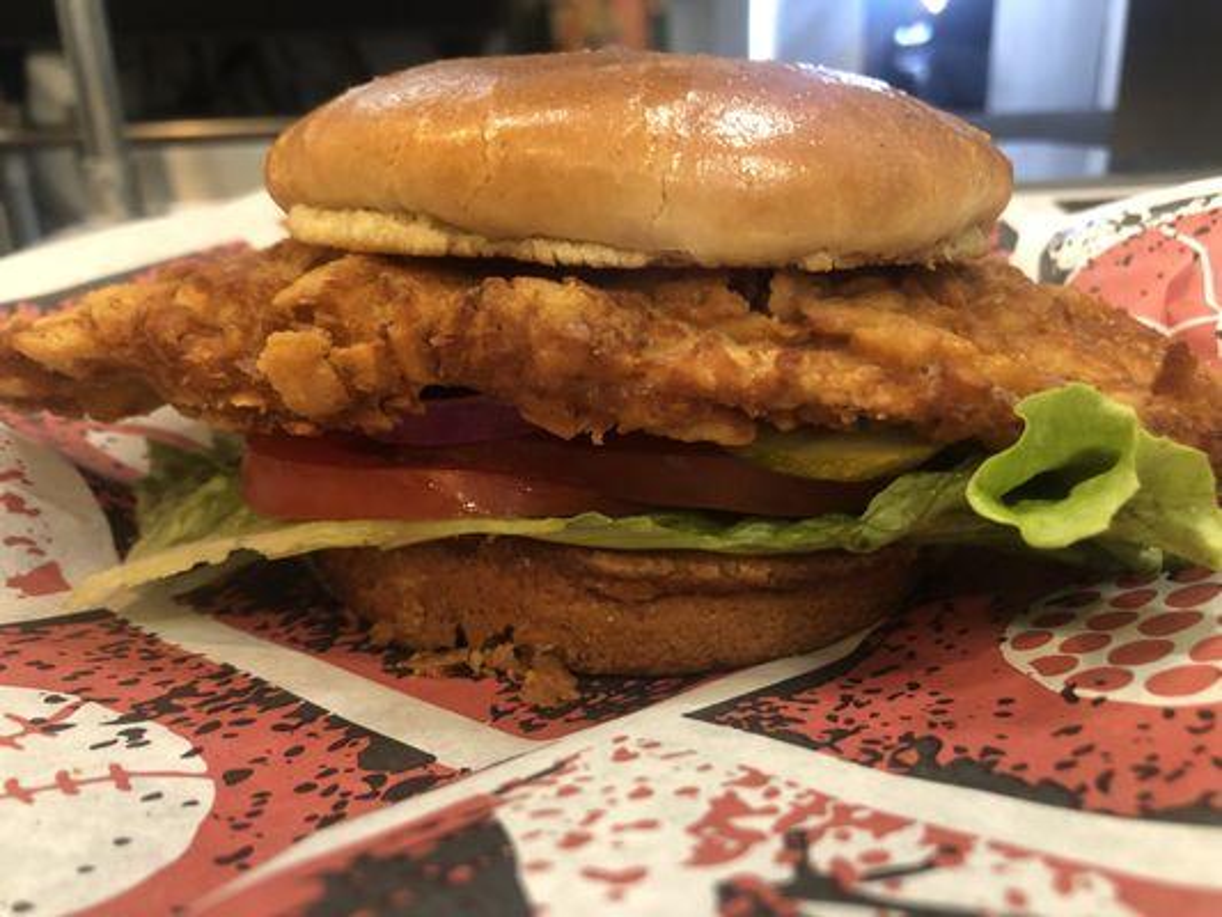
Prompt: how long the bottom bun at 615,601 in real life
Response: 86 mm.

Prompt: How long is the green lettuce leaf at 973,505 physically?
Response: 159 mm.

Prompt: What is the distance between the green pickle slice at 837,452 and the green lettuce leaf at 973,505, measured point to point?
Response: 25 mm.

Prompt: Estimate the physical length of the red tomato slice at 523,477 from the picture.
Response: 95 mm.

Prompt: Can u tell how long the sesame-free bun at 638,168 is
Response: 108 mm.

